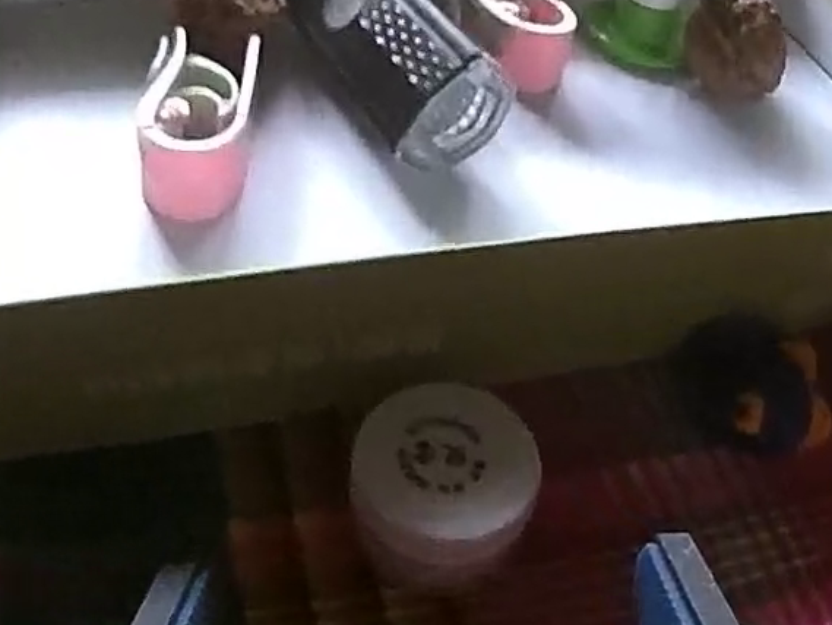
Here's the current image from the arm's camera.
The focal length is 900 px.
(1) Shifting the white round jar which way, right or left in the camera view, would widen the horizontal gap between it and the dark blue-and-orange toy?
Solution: left
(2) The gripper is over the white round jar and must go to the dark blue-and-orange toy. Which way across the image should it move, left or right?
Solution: right
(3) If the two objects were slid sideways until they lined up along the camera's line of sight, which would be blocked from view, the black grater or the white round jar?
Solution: the black grater
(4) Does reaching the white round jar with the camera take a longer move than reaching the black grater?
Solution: no
